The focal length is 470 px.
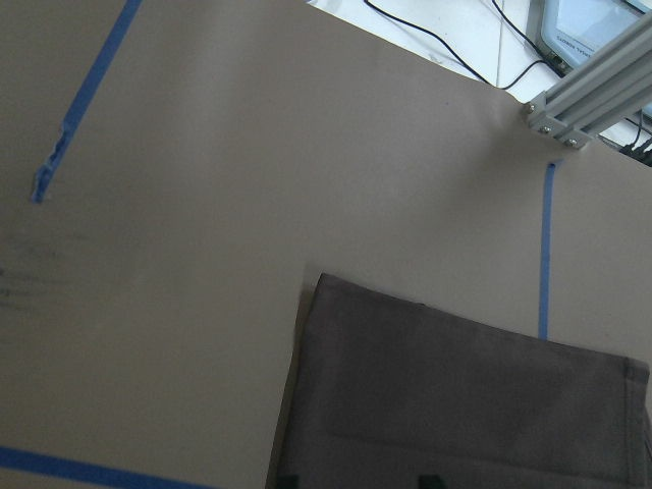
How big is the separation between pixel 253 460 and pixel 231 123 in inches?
9.34

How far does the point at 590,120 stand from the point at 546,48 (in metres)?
0.295

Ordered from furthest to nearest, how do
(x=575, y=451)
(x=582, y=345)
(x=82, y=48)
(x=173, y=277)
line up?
(x=582, y=345)
(x=575, y=451)
(x=82, y=48)
(x=173, y=277)

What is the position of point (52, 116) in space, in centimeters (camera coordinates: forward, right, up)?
(31.5, -18.3, 8.7)

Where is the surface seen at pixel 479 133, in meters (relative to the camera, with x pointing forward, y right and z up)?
(0.449, 0.145, 0.107)

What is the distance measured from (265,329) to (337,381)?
0.061 metres

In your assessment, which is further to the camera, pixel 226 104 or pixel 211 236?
pixel 226 104

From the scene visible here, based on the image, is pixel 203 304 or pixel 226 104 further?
pixel 226 104

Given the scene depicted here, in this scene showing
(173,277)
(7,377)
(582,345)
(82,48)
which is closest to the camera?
(7,377)

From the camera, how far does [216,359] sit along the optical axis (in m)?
0.304

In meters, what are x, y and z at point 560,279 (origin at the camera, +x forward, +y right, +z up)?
(0.429, 0.212, -0.029)

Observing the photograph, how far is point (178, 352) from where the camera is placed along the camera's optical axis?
29.8 centimetres

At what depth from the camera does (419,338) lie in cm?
35.9

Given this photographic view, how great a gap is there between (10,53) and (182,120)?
0.119m

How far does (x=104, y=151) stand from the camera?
1.050 ft

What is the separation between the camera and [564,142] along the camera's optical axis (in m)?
0.482

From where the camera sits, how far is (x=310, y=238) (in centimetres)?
35.4

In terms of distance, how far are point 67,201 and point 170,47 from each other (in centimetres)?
14.5

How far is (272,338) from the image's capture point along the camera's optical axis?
0.321 m

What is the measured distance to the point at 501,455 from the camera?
355 mm

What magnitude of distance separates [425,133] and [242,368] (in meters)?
0.258

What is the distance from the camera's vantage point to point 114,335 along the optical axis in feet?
0.945

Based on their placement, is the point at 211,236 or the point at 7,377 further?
the point at 211,236
